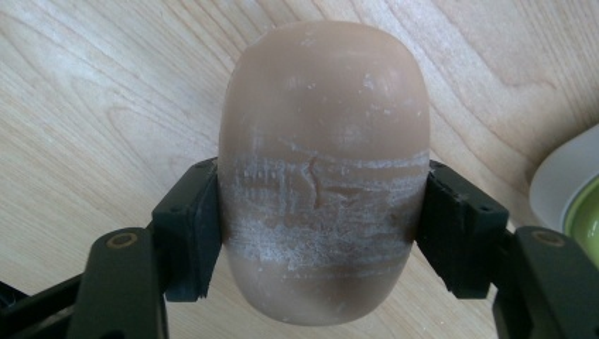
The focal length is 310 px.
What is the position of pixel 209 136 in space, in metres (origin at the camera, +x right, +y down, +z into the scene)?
(-0.036, -0.013, 0.123)

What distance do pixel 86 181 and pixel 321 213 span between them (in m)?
0.117

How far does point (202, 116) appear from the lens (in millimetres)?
119

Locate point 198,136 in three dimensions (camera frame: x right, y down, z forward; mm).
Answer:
(-40, -13, 123)

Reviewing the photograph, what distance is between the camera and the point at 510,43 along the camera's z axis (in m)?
0.104

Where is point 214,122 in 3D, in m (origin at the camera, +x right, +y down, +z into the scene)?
(-0.033, -0.018, 0.120)

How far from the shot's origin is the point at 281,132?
66mm

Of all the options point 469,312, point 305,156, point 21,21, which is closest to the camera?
point 305,156

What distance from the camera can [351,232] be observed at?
0.073 meters

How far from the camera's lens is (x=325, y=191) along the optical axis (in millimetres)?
69

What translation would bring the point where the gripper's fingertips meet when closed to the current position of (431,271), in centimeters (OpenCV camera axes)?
(5.9, 4.6, 4.4)

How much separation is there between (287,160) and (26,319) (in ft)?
0.177

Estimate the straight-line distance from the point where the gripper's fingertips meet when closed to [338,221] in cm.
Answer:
4.1

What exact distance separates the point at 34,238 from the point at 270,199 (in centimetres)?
14.9

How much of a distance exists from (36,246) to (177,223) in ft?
0.459

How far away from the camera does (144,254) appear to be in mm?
61

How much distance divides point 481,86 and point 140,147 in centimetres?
13.4

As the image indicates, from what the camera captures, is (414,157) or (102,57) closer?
(414,157)

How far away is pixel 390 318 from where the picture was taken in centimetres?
17.2

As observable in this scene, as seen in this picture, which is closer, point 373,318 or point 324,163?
point 324,163

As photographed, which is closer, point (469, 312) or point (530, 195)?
point (530, 195)

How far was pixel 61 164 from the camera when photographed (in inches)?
5.13

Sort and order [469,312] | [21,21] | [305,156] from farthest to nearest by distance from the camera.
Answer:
[469,312] → [21,21] → [305,156]

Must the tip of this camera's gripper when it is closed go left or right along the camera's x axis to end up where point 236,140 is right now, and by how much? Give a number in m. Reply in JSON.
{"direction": "left", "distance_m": 0.023}

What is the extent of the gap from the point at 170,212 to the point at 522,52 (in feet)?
0.400

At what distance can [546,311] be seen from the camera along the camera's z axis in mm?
50

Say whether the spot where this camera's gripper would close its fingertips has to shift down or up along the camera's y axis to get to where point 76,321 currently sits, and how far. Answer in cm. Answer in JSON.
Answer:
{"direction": "down", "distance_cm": 1.7}
